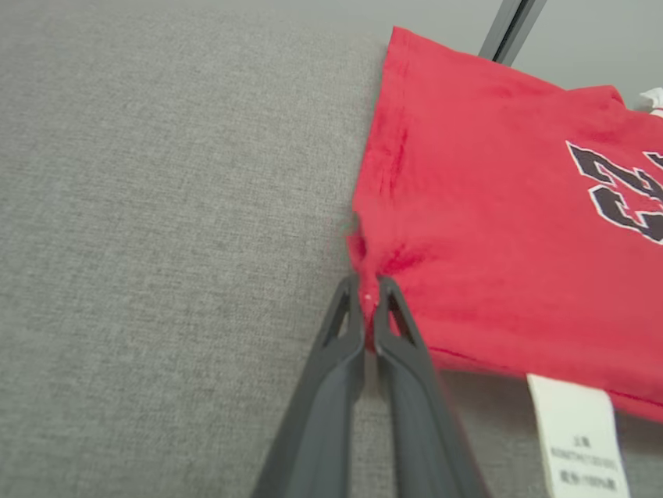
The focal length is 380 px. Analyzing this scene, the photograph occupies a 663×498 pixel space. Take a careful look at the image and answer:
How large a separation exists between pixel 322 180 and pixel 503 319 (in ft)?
0.36

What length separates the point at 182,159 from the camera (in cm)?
19.0

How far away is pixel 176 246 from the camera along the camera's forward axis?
160mm

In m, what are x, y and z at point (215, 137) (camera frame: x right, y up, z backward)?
(-0.059, 0.057, -0.204)

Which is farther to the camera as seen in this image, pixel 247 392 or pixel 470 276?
pixel 470 276

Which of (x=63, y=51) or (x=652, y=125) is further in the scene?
(x=652, y=125)

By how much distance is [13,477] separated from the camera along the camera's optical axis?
111mm

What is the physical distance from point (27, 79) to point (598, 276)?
31.1 cm

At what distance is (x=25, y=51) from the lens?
235 millimetres

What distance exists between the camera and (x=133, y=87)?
0.731 feet

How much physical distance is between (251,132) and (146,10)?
0.17 meters

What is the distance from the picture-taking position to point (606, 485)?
0.08 meters

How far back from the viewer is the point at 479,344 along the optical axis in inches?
5.09

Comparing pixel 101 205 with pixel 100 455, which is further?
pixel 101 205

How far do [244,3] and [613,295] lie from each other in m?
0.37

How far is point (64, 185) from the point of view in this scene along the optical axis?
6.73 inches

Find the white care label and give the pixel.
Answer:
(581,442)

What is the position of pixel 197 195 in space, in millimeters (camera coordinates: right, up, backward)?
(-59, 24, -178)
